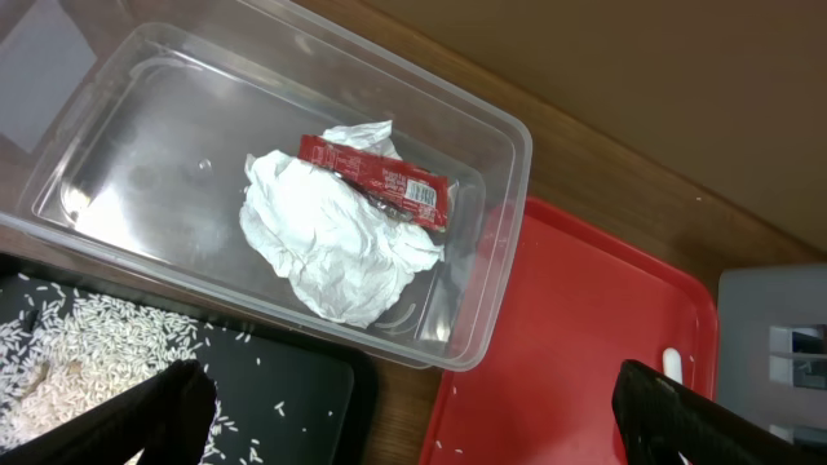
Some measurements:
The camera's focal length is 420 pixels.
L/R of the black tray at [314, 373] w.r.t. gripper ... Left.
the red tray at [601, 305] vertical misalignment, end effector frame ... Down 17.7 centimeters.
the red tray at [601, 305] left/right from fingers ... Right 18.8 centimeters.
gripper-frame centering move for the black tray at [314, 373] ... Left 7.5 centimeters / down 16.2 centimeters.
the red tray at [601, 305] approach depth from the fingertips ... 27.6 centimeters.
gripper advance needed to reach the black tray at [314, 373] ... 16.6 centimeters.
